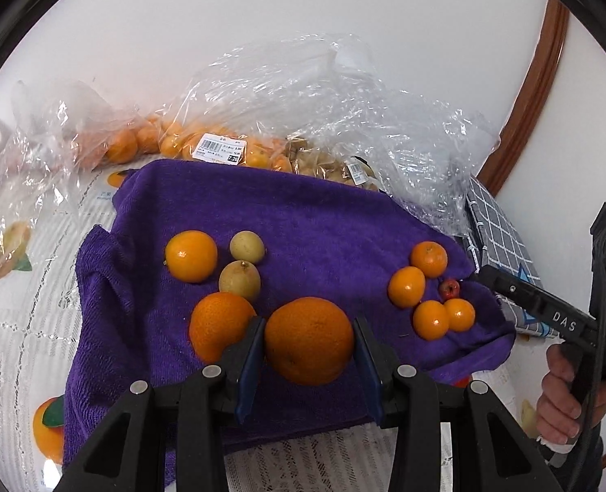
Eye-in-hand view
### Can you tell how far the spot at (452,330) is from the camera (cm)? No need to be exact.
The camera is 19 centimetres from the spot at (452,330).

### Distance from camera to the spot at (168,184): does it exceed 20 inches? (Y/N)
N.

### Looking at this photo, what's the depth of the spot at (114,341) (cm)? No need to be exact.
About 9 centimetres.

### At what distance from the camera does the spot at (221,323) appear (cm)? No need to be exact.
Close to 11 centimetres.

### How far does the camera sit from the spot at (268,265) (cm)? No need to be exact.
About 19 centimetres.

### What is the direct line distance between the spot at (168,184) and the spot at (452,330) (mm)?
Around 281 millimetres, point to point.

